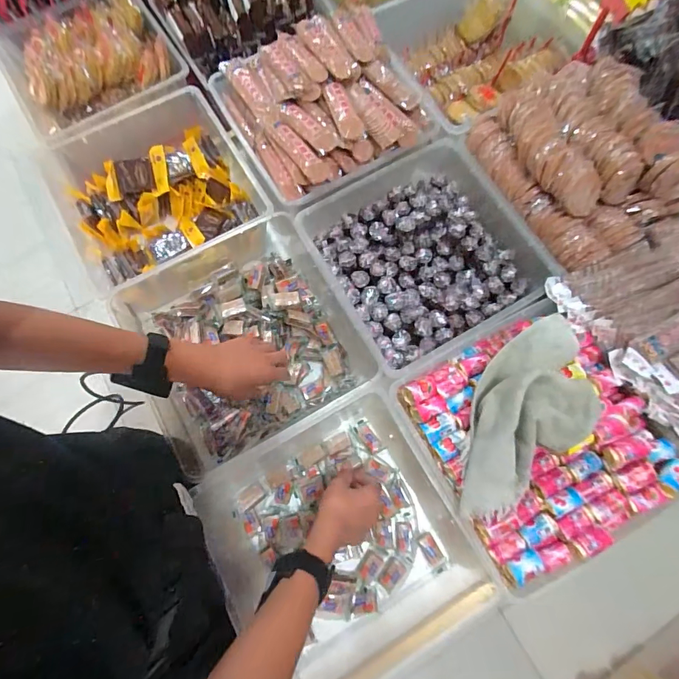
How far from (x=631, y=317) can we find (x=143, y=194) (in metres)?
0.756

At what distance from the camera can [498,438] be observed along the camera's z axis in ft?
1.466

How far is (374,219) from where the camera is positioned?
2.132 feet

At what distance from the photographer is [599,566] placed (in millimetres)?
1163

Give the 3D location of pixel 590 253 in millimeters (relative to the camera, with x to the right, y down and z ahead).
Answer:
(335, -115, 531)

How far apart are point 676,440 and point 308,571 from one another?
0.464m

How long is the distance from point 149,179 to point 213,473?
0.502 m

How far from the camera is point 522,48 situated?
66.3 cm

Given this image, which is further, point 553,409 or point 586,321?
point 586,321

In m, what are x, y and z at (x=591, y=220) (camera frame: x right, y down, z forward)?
(0.339, -0.160, 0.535)

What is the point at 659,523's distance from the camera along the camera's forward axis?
1.136 m

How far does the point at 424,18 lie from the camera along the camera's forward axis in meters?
0.708

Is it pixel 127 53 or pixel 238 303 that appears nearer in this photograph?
pixel 238 303

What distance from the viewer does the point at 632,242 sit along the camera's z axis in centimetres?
53.2

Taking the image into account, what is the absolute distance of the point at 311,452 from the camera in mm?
607

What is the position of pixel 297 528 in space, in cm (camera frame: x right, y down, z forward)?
(-6.1, 27.6, 58.0)

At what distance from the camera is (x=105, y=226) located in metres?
0.680

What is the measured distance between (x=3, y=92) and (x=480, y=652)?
8.955ft

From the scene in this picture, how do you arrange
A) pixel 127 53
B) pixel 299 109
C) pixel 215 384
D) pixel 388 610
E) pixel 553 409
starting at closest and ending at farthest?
pixel 553 409, pixel 215 384, pixel 388 610, pixel 299 109, pixel 127 53

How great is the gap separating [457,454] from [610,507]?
0.615 ft

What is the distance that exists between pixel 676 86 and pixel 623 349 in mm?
388

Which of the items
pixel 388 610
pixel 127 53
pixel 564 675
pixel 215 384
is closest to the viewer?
pixel 215 384

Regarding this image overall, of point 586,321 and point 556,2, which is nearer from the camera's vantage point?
point 586,321
